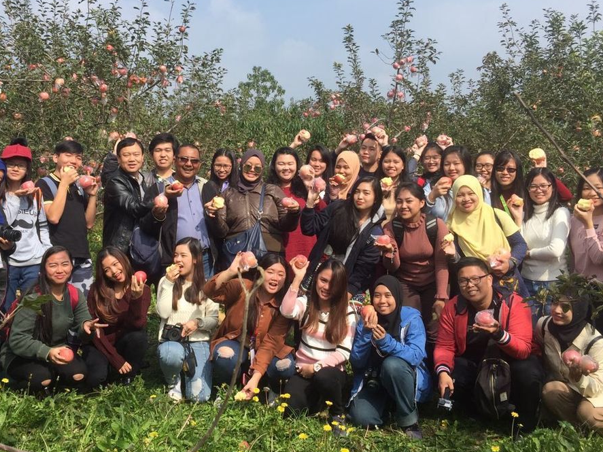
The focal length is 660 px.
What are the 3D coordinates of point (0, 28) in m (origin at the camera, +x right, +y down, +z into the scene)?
(-3.12, -2.05, 6.59)

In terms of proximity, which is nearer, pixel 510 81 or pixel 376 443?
pixel 376 443

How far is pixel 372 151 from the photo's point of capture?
5192 millimetres

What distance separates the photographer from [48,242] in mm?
4289

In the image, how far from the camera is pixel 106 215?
4700 mm

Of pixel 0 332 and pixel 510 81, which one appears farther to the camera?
pixel 510 81

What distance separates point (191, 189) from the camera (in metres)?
4.74

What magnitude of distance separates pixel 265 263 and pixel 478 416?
1.61 meters

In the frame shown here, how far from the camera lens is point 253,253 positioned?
4.31 meters

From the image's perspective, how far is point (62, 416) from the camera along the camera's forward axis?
3.83m

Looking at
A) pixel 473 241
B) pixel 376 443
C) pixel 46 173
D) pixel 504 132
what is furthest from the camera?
pixel 504 132

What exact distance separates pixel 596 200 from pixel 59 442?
3.73 metres

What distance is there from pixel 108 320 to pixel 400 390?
1933 mm

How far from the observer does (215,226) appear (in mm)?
4615

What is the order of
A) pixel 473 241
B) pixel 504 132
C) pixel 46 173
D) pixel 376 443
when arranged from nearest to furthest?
1. pixel 376 443
2. pixel 473 241
3. pixel 46 173
4. pixel 504 132

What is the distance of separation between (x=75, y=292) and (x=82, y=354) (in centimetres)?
42

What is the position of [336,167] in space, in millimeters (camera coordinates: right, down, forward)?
(264, -445, 5045)

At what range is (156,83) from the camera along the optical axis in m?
7.23

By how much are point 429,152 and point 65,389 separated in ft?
10.7

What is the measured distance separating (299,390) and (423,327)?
2.85 feet

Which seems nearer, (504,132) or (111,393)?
(111,393)

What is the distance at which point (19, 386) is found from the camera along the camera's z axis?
4135 millimetres

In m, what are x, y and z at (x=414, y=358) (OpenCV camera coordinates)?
(0.67, 0.79, 4.00)
